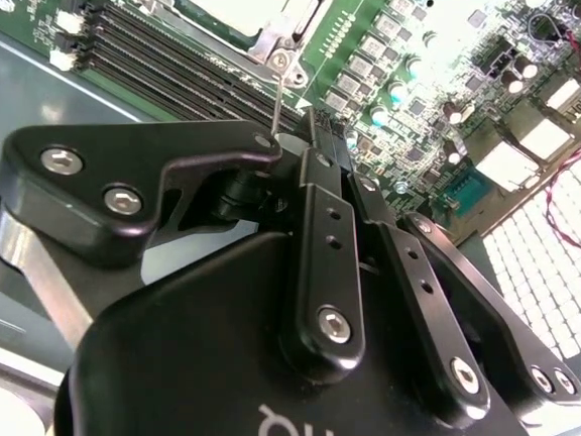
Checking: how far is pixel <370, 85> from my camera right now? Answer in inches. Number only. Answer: 8.0
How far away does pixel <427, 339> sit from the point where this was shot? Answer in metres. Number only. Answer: 0.078
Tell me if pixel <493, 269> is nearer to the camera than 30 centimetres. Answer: Yes
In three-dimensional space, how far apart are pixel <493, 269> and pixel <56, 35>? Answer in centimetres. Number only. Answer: 23.7
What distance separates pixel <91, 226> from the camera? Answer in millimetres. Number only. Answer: 68
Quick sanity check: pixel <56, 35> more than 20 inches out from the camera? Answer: No
